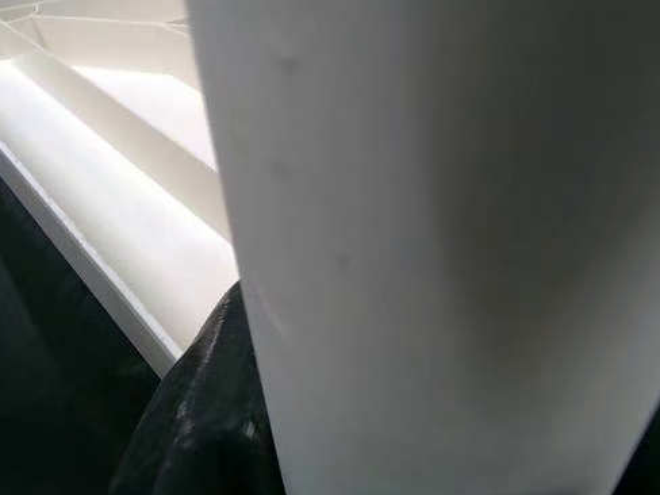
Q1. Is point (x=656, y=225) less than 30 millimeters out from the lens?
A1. No.

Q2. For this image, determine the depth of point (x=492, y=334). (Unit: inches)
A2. The camera is 2.4 inches from point (x=492, y=334).

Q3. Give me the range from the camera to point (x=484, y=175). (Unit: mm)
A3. Close to 52 millimeters.

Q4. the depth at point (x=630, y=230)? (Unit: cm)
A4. It's 6.0 centimeters away.

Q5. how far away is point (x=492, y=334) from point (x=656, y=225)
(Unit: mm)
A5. Around 24 millimeters, point to point.

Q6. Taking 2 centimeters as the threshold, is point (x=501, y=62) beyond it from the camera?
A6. Yes.

